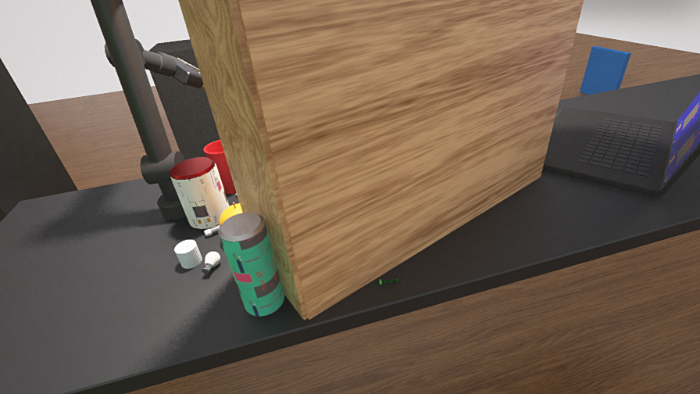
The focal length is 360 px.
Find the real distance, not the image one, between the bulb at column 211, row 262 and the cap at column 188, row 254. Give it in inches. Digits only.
1.5
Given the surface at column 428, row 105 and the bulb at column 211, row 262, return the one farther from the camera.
bulb at column 211, row 262
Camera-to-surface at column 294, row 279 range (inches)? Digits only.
16.2
